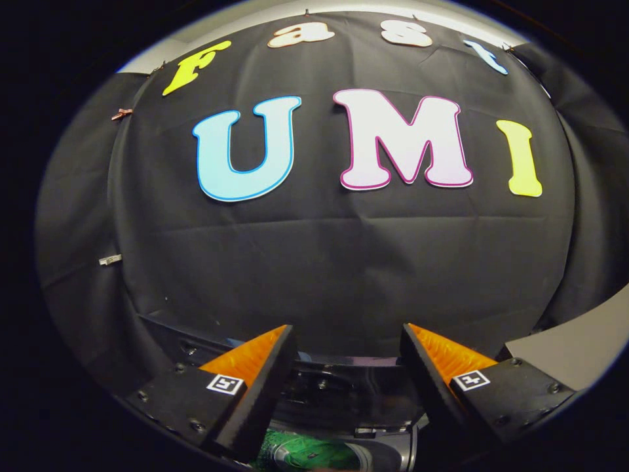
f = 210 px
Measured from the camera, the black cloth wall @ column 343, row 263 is 503 mm away.
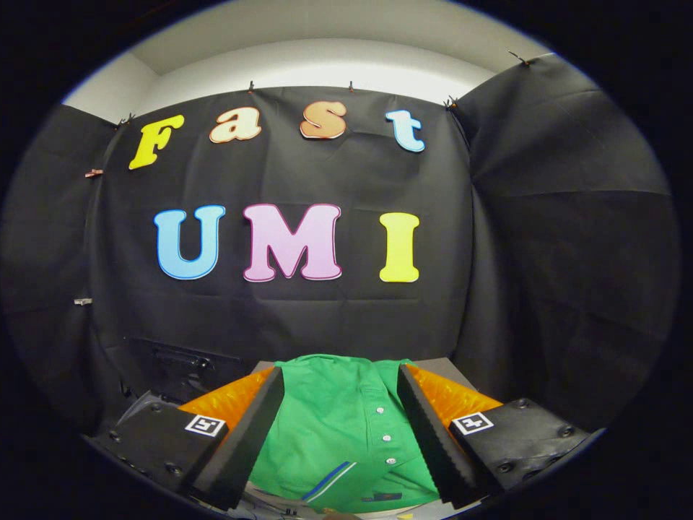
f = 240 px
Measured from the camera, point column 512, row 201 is 698 mm away.
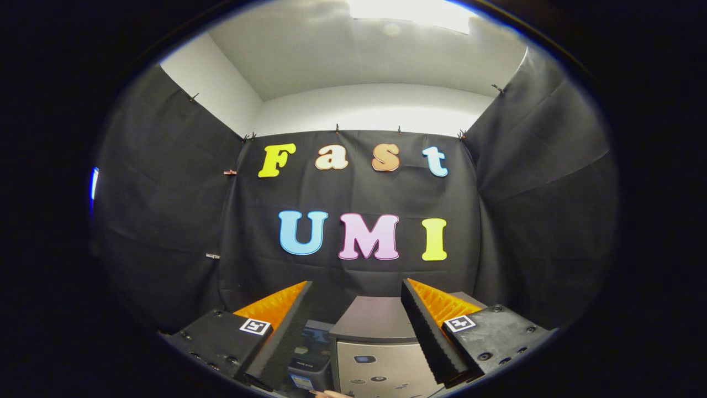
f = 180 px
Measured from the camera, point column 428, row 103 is 1623 mm away.
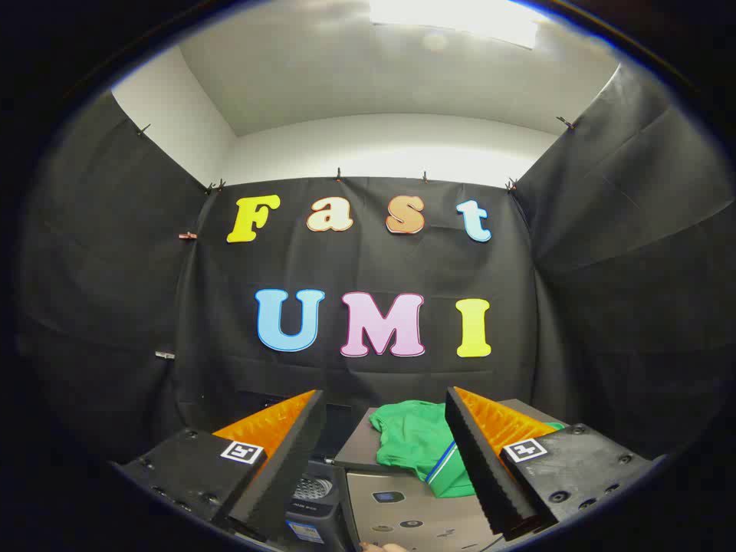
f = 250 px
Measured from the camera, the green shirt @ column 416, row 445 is 321 mm away.
